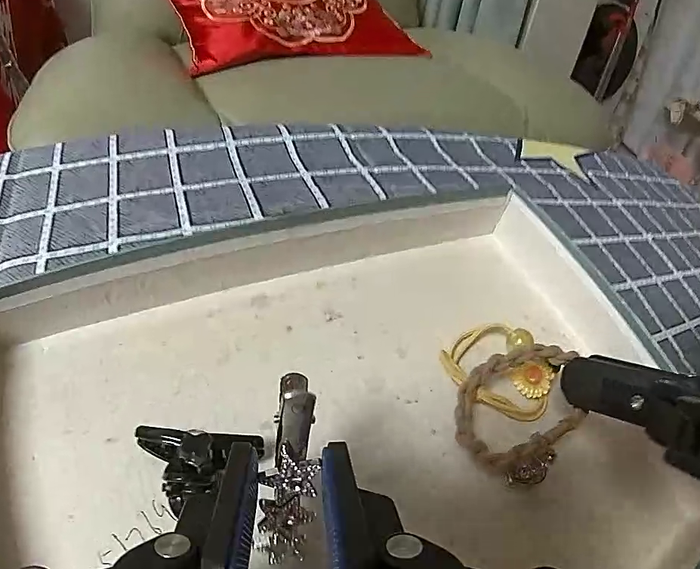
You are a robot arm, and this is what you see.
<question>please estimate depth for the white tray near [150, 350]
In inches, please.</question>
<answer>Its depth is about 6.8 in.</answer>
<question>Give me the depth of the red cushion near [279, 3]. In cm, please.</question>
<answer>The depth is 67.8 cm.</answer>
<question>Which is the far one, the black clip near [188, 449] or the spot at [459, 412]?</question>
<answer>The spot at [459, 412] is more distant.</answer>
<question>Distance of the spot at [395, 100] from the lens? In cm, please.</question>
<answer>Somewhere near 61.8 cm.</answer>
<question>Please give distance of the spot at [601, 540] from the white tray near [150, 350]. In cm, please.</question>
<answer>Just about 20.4 cm.</answer>
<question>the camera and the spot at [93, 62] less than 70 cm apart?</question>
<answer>yes</answer>
